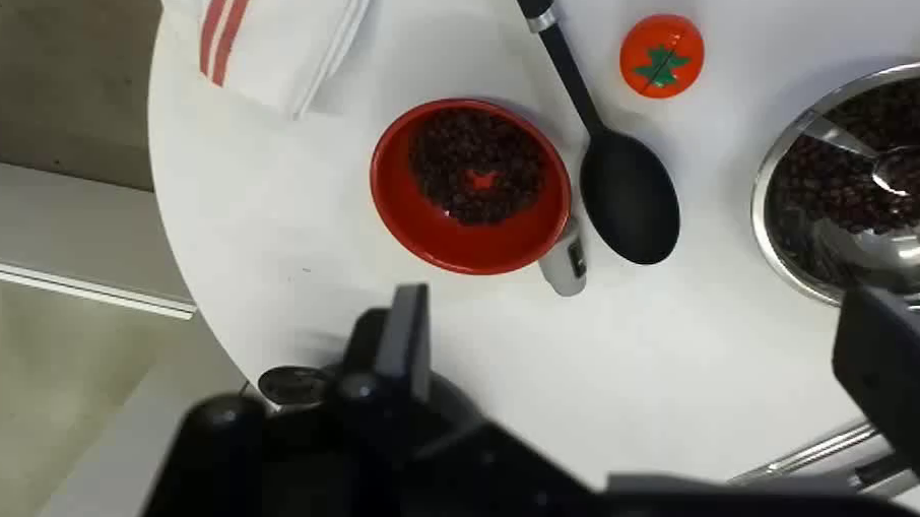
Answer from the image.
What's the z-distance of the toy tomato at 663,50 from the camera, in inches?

20.0

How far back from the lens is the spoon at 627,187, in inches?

23.0

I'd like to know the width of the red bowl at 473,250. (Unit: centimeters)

16.4

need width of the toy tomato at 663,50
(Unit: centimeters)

5.6

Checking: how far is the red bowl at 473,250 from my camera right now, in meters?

0.651

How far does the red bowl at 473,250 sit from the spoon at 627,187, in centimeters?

14.8

